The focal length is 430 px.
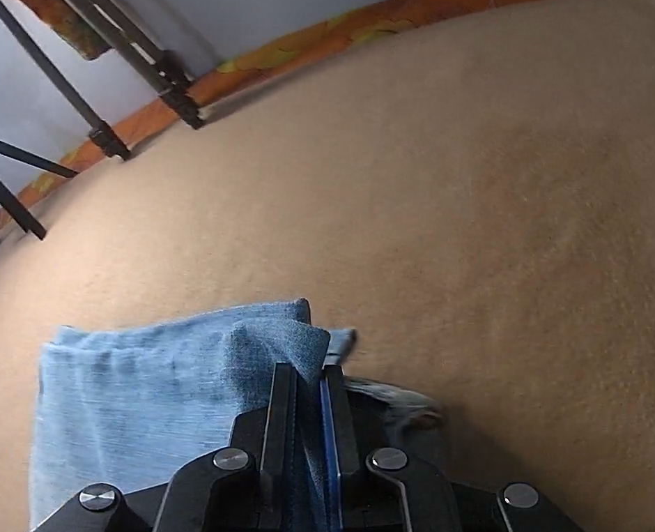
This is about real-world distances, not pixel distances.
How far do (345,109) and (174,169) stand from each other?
0.549 ft

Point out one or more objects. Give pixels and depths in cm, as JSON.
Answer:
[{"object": "tan bed", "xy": [540, 232], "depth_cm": 19.7}]

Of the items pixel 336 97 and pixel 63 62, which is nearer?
pixel 336 97

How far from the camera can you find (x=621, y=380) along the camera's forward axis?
0.148 meters

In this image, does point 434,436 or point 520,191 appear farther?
point 520,191

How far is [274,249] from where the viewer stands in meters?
0.271

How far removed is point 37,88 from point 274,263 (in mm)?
443

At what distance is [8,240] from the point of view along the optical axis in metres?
0.522

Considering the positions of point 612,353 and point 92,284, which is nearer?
point 612,353

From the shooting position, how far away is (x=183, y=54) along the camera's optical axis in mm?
422

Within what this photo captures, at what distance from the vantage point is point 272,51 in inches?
15.71

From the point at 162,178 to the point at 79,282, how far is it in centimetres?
12.6

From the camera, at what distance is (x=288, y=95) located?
13.59 inches

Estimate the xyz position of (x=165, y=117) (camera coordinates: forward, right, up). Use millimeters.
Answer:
(432, -177, 164)

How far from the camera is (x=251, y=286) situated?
265mm

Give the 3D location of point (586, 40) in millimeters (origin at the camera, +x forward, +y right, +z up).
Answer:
(237, 188, 158)

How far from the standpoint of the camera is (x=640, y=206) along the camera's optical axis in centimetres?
17.5
